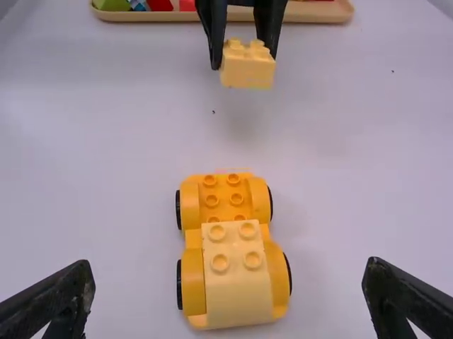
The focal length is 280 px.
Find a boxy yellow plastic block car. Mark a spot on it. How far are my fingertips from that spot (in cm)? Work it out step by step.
Where the fingertips would meet: at (229, 274), depth ≈ 9.5 cm
Boxy yellow plastic block car: at (233, 272), depth ≈ 13.4 cm
Ahead = object depth − fingertip depth = 13.4 − 9.5 = 3.9 cm
Right of the fingertips ≈ 0.2 cm
Down from the fingertips ≈ 1.3 cm
Total distance = √(ahead² + right² + down²) = √(3.9² + 0.2² + 1.3²) = 4.1 cm
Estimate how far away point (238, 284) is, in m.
0.131
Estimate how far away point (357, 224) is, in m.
0.198
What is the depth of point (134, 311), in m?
0.156
